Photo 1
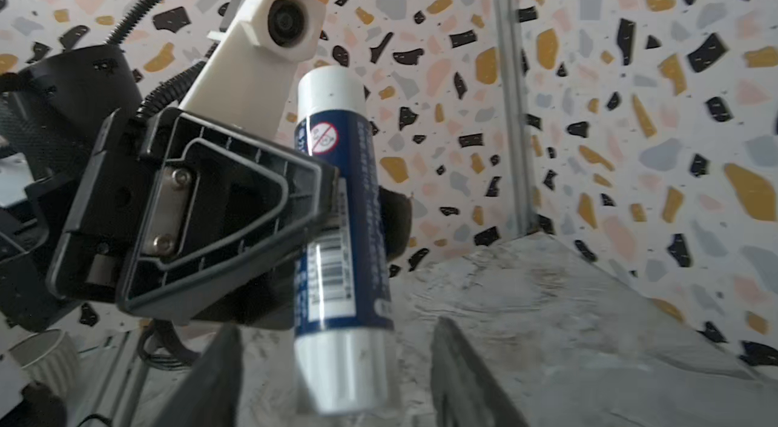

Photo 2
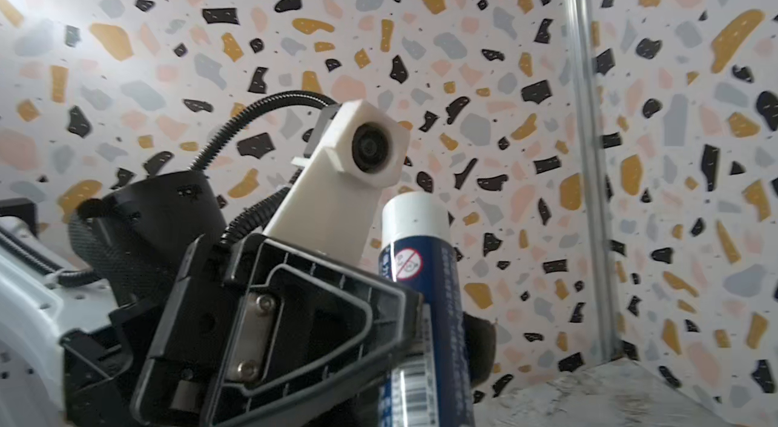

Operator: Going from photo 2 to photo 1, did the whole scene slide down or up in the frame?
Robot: Up
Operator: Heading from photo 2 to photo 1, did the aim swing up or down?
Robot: Down
